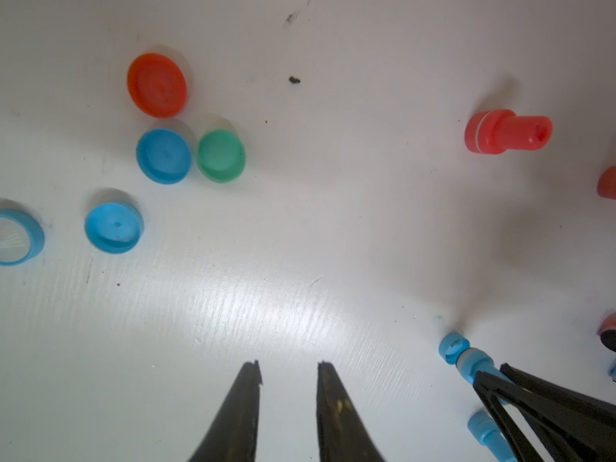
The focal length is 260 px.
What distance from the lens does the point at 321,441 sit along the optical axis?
0.245 feet

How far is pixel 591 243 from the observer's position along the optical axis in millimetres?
263

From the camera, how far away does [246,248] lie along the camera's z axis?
161 millimetres

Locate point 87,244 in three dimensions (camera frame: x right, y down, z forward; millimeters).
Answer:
(-122, 7, 133)

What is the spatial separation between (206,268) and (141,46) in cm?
11.4

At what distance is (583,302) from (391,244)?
0.245m

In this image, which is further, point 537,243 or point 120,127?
point 537,243

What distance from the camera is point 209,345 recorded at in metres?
0.172

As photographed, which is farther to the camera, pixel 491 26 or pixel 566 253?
pixel 566 253

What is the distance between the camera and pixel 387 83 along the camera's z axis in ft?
0.524

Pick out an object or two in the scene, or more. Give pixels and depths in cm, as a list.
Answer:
- lone blue cap (114, 228): 13.3 cm
- clustered blue cap (164, 156): 13.0 cm
- whole red stamp (506, 132): 16.7 cm
- upturned blue cap (6, 237): 11.6 cm

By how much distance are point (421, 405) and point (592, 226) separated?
8.67 inches

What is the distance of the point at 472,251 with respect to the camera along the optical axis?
220mm

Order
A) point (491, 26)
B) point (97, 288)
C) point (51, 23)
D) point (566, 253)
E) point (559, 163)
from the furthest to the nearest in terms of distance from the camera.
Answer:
point (566, 253), point (559, 163), point (491, 26), point (97, 288), point (51, 23)

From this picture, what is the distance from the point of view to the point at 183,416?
0.598 ft

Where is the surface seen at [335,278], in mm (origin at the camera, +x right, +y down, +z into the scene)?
(19, 32, 188)

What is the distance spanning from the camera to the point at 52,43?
0.107 metres

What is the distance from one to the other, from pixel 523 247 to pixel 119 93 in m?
0.310
